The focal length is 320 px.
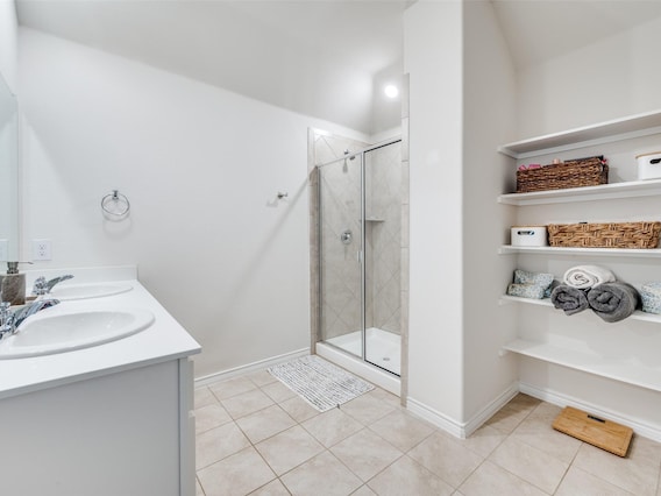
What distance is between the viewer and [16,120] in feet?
5.85

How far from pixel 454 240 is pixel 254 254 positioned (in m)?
1.57

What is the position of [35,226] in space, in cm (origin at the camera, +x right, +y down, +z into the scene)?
(-162, -12, 186)

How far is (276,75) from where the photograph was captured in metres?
2.58

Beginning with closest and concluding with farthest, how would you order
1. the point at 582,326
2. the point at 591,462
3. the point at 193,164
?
the point at 591,462
the point at 582,326
the point at 193,164

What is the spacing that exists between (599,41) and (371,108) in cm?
183

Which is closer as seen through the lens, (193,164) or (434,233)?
(434,233)

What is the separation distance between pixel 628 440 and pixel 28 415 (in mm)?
2489

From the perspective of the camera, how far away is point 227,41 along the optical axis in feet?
7.50

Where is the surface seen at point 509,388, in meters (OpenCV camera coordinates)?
(1.22, 0.95, 2.15)

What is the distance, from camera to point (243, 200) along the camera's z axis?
2.57 metres

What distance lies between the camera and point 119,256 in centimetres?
210

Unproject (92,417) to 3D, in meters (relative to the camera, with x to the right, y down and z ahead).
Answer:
(-0.57, 0.40, 0.80)

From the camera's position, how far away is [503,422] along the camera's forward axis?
1.90m

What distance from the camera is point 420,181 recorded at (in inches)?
76.4

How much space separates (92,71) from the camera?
198 centimetres

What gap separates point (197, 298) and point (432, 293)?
1647mm

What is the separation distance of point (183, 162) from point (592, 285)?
104 inches

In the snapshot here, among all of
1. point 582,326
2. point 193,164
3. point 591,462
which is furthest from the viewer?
point 193,164

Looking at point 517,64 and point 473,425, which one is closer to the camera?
point 473,425

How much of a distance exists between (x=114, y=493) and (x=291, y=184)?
2310 mm

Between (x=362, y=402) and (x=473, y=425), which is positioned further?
(x=362, y=402)

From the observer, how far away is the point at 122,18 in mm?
1968
